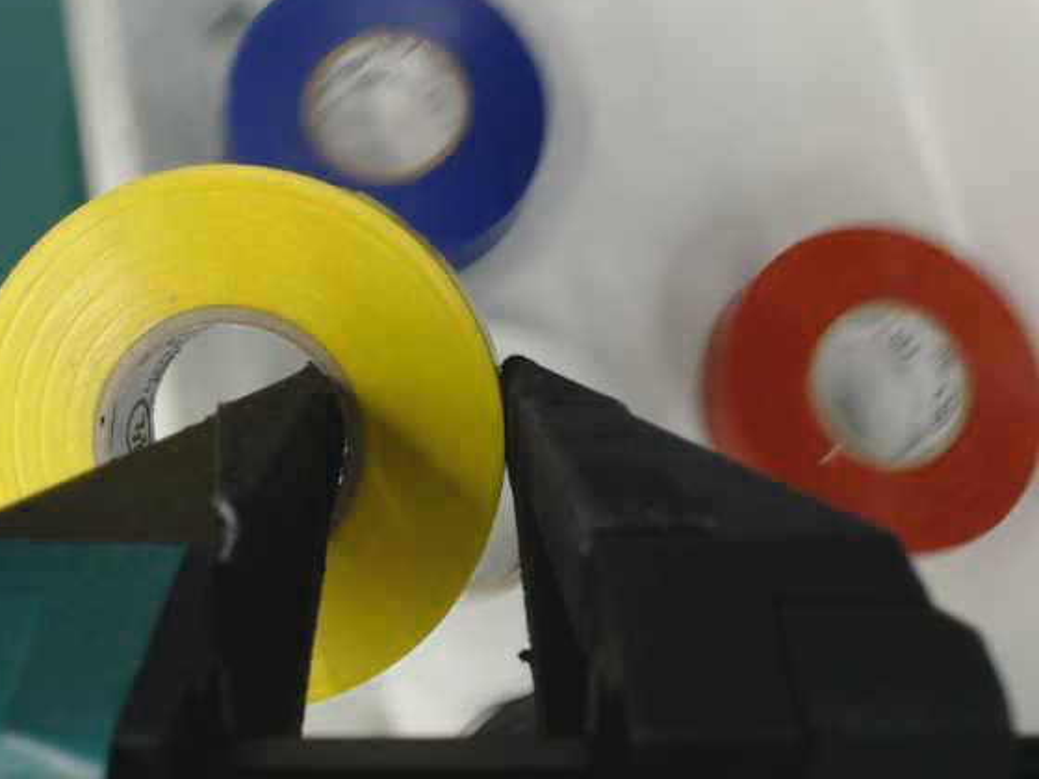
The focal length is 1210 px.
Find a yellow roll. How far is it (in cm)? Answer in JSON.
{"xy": [199, 245], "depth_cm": 13.2}
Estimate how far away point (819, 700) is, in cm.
7.8
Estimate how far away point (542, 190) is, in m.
0.292
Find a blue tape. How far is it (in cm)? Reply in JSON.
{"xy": [459, 204], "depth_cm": 26.9}
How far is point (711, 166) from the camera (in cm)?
29.7
